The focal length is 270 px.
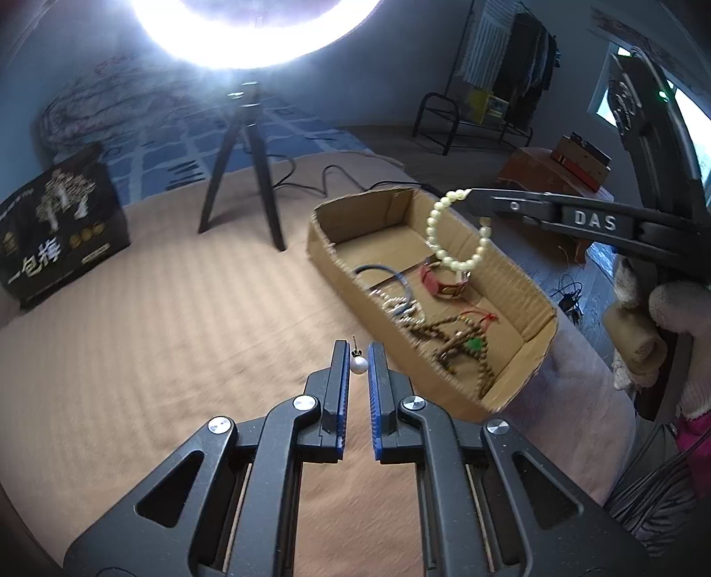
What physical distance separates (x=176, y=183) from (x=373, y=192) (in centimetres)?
37.4

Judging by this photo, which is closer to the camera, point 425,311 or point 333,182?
point 425,311

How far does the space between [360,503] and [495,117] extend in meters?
2.423

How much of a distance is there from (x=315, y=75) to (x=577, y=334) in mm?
1727

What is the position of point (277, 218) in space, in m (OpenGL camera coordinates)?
(-0.095, 0.076, -0.317)

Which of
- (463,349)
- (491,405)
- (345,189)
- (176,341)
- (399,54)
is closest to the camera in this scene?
(491,405)

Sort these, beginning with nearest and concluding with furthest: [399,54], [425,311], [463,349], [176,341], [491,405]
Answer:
[491,405], [176,341], [463,349], [425,311], [399,54]

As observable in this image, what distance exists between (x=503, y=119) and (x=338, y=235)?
2.399 meters

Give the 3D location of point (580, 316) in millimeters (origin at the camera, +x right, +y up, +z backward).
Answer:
(904, -147, -825)

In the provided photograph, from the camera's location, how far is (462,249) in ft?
1.084

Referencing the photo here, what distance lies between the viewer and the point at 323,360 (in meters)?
0.239

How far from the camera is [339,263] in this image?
23.3 centimetres

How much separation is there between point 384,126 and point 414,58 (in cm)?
60.8

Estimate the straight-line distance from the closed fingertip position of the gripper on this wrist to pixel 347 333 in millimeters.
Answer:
133

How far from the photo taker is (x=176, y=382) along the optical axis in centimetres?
19.3

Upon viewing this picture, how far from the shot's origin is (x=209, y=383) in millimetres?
202

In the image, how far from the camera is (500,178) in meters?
1.424

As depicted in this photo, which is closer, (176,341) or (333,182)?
(176,341)

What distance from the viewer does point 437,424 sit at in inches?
2.68

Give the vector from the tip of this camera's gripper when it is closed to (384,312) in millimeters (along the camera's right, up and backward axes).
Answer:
(22, 11, -77)

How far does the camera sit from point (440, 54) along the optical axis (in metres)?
1.501

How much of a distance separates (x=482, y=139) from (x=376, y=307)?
9.084 ft

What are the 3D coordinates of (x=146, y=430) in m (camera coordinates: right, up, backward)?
(-0.179, -0.128, -0.154)

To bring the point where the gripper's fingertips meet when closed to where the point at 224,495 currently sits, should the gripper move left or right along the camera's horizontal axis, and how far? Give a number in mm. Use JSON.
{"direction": "left", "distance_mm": 34}

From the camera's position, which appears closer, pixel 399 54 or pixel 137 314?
pixel 137 314

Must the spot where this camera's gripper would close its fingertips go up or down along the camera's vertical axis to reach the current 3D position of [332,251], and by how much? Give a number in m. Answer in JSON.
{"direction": "up", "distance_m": 0.060}

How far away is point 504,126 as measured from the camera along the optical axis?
208.8cm
